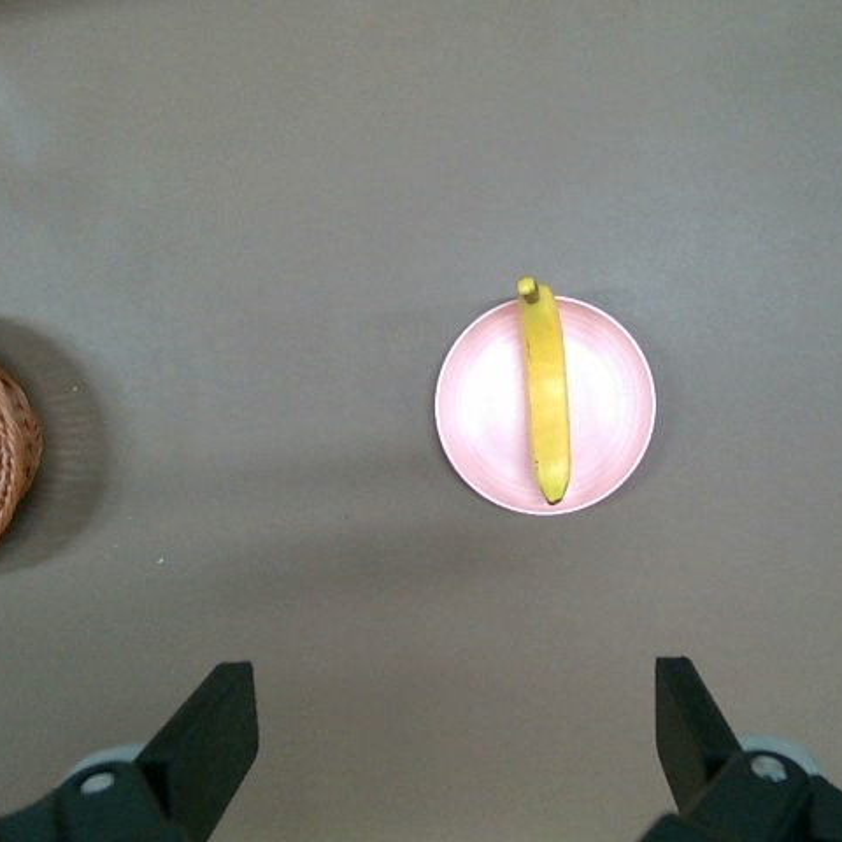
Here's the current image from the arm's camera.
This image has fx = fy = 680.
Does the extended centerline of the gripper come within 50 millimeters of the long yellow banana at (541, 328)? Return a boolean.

false

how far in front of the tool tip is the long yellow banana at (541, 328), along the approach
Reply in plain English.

The gripper's remaining advance to be level with the long yellow banana at (541, 328) is 16.1 inches.

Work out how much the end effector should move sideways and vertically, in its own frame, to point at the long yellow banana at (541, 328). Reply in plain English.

Aligning the claw with the long yellow banana at (541, 328) in the gripper frame takes 1.9 inches to the right and 3.6 inches up.

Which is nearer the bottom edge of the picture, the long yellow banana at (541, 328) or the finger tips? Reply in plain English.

The finger tips are closer to the bottom edge than the long yellow banana at (541, 328).

